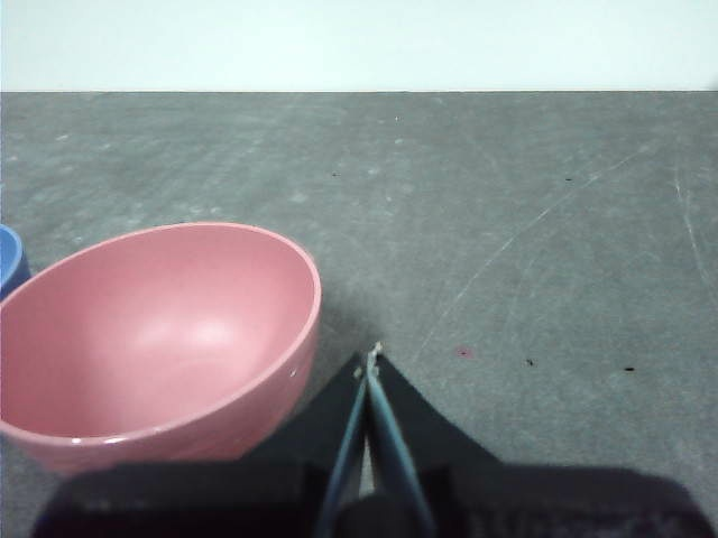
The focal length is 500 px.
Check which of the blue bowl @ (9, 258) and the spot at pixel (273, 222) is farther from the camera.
The spot at pixel (273, 222)

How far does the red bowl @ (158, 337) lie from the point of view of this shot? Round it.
29cm

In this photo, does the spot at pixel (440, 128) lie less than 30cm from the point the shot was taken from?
No

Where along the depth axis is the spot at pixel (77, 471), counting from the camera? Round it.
18cm

